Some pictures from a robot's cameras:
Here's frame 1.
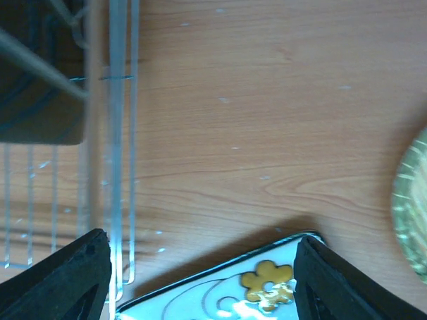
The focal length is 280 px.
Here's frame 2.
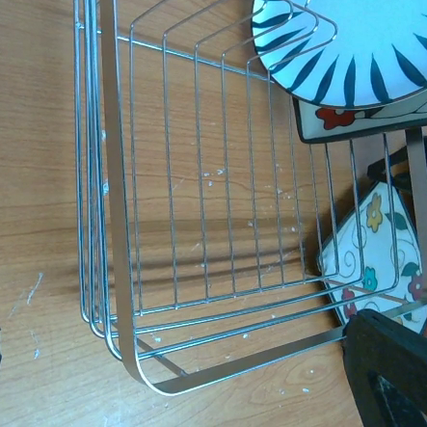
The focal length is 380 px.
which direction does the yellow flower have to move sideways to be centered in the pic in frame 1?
Left.

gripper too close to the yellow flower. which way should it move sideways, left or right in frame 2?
Left.

